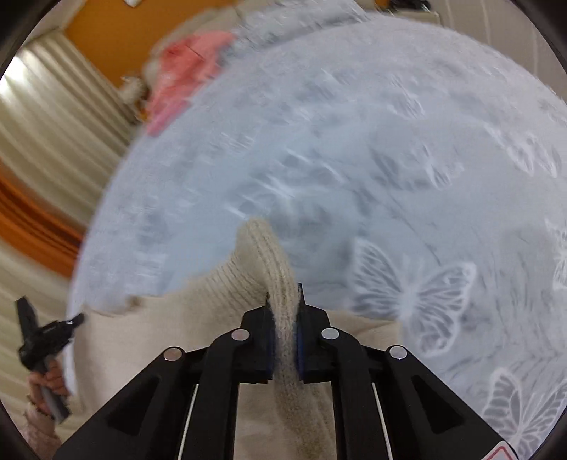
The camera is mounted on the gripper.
Operator: Could you estimate how far point (x=316, y=214) is from the camera, in centimetres? Digits only.
Robot: 23.2
Operator: Estimate the distance from the camera to point (x=399, y=103). I need it in centimetres. Digits only.
Robot: 26.8
Operator: Looking at this photo, what's the depth of point (x=194, y=89), in centimetres? Digits only.
Robot: 90.2
Operator: Check whether the distance from the camera to point (x=319, y=264) exceeds 40 centimeters.
Robot: No
Operator: Find the depth of point (x=438, y=136). I need it in centimetres. Digits only.
Robot: 21.2
